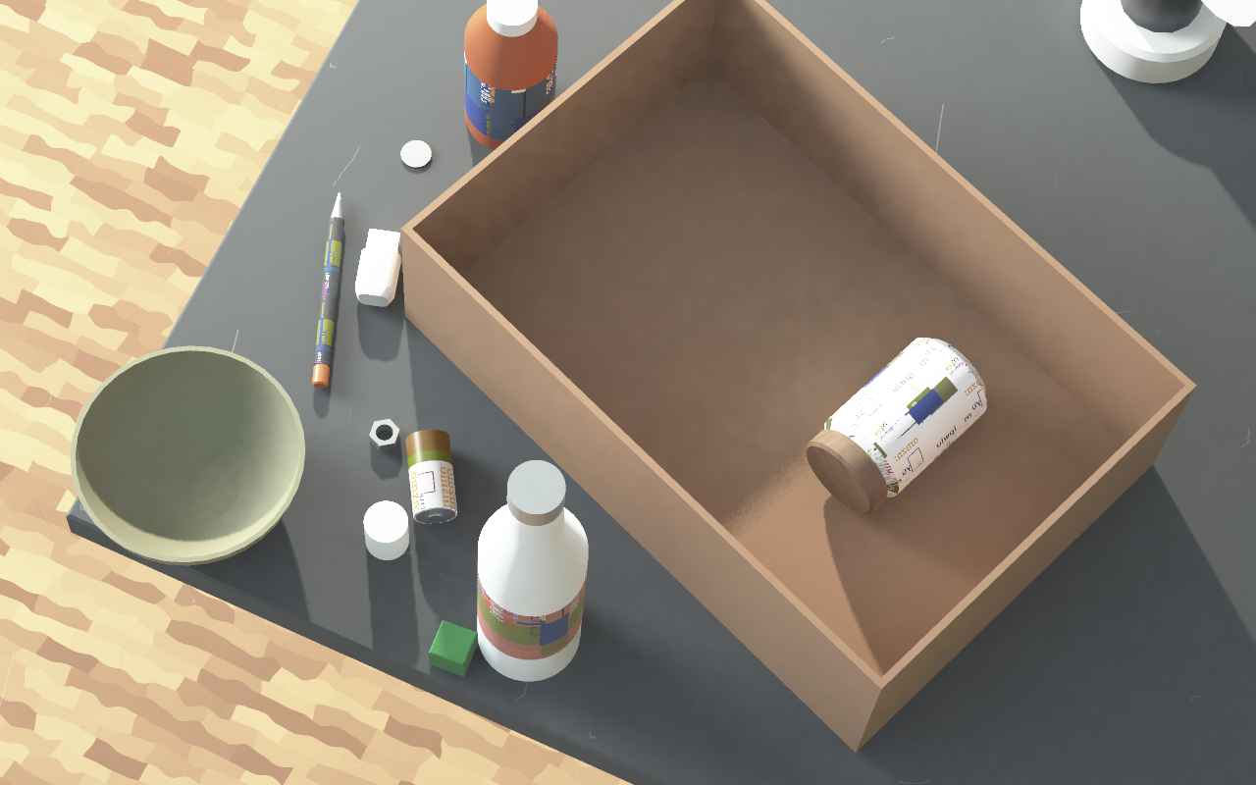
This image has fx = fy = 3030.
- Camera-to-coin at (416, 154) range? Roughly is fine.
- 1.9 meters
- Estimate how far the nut at (384, 426) lies from the bottle at (531, 577) in the physical scene. Roughly is fine.
- 0.2 meters
- how far away is the nut at (384, 426) from the camera in this shot
Roughly is fine.
- 1.8 meters
